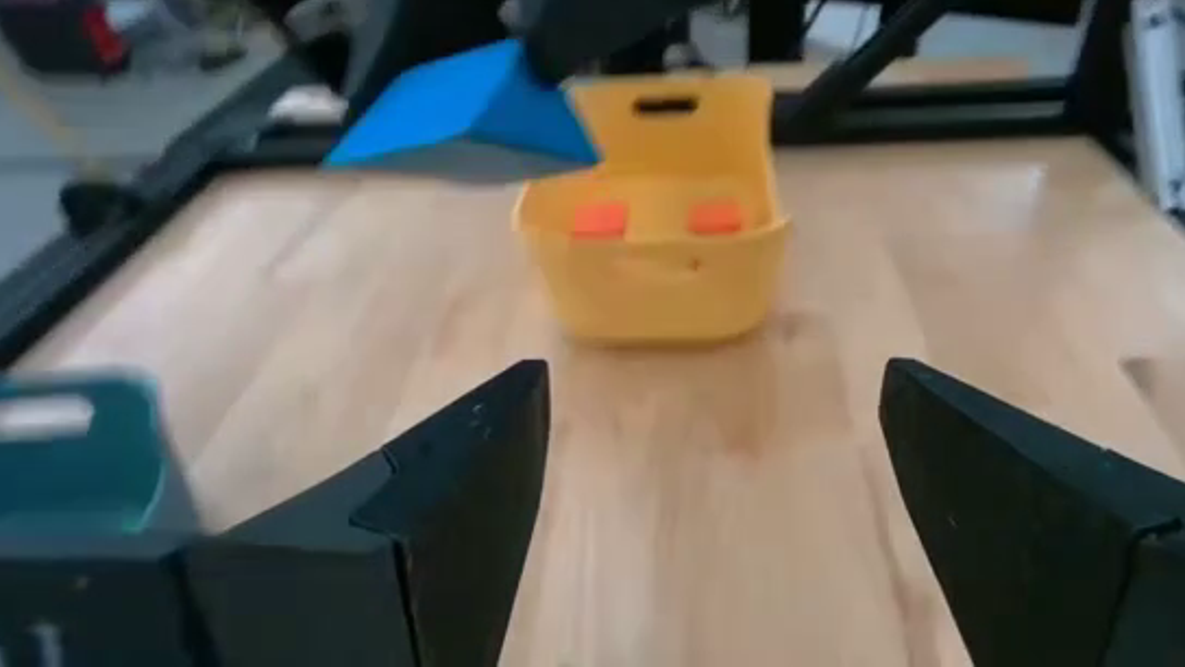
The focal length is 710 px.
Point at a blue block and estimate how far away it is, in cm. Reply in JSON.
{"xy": [462, 123], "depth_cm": 10.7}
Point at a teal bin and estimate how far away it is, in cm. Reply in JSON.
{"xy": [57, 441], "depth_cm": 29.4}
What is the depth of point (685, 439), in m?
0.336
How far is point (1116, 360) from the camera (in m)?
0.356
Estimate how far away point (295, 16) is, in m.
0.197
